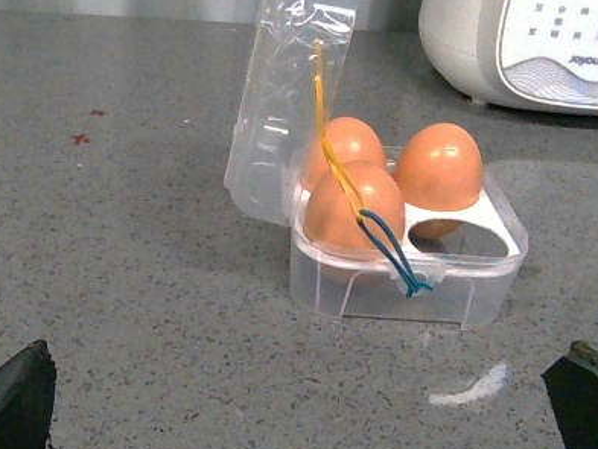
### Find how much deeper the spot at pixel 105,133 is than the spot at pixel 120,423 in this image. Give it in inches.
Approx. 8.0 inches

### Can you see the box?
Yes

